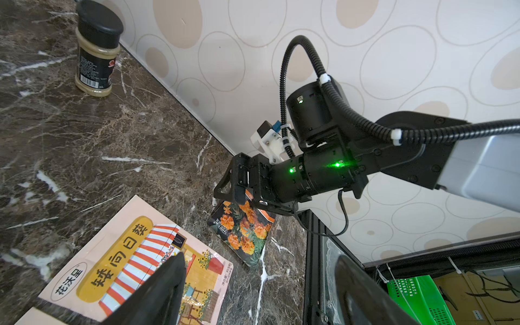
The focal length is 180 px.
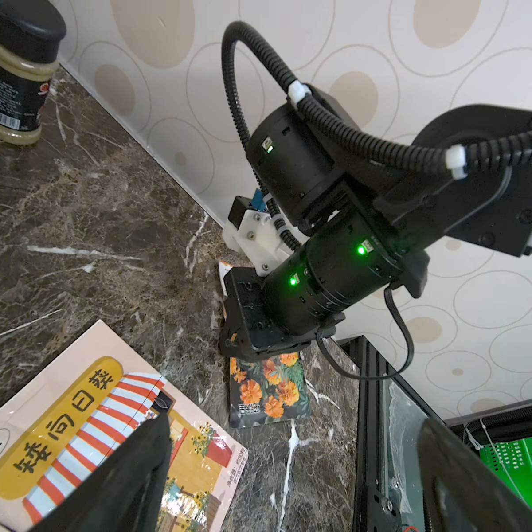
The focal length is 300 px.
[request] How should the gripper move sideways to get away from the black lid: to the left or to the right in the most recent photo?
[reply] Right.
